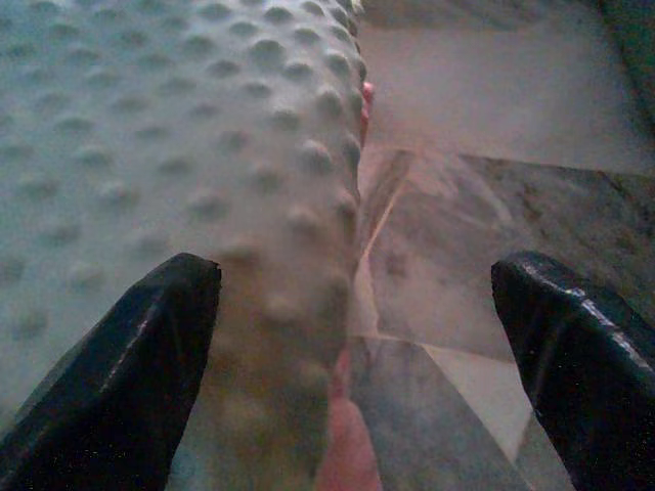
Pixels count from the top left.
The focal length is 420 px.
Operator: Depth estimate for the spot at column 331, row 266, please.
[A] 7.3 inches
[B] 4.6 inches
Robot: B
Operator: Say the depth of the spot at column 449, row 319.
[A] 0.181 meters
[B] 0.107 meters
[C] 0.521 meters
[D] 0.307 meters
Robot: C
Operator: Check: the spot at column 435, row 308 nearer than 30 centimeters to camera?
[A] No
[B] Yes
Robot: A
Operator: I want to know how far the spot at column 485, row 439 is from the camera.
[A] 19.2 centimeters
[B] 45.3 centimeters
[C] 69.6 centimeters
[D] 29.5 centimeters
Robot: B
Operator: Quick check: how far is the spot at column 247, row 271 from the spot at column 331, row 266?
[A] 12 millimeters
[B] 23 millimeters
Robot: B
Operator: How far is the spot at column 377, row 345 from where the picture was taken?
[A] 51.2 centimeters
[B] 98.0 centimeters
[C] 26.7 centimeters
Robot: A
